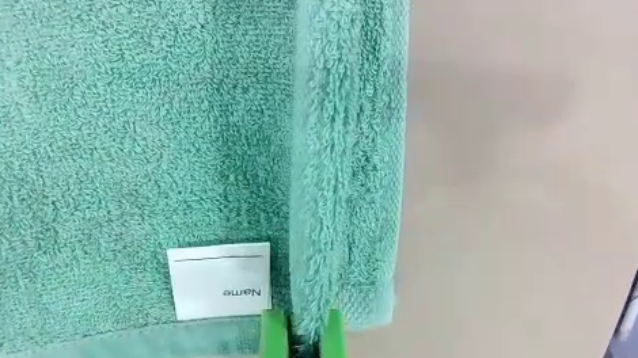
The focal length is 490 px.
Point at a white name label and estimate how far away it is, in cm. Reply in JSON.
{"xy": [219, 280], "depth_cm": 15.0}
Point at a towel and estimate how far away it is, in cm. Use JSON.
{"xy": [80, 87], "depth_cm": 12.4}
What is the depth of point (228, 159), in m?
0.139
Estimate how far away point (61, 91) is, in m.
0.123
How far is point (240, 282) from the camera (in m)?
0.151
